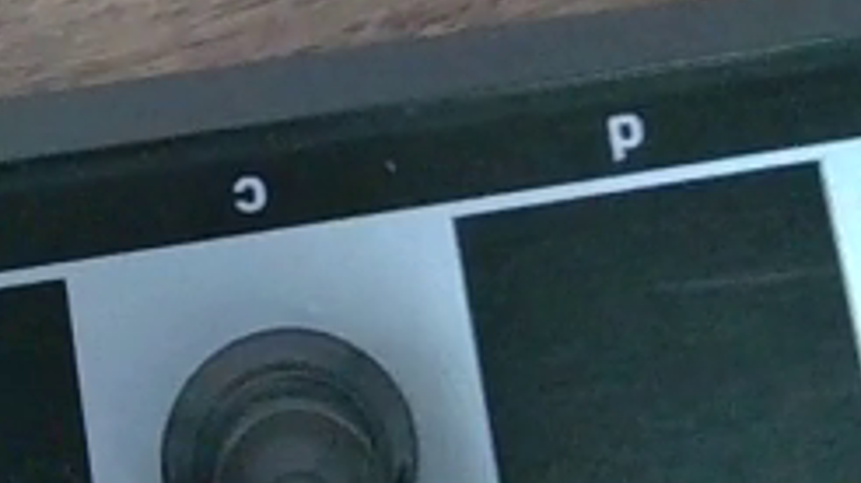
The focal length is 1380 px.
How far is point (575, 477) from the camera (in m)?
0.110
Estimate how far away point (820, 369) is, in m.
0.112
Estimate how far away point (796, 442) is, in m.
0.111
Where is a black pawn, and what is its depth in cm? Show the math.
Pixel: (288, 456)
Edge pixels: (162, 460), (414, 460)
Span in the image = 414 - 162 = 252 px
Physical span ~ 1.9 cm
Depth = focal length * physical span / span in the image = 1380 * 1.9 / 252 = 10.4 cm
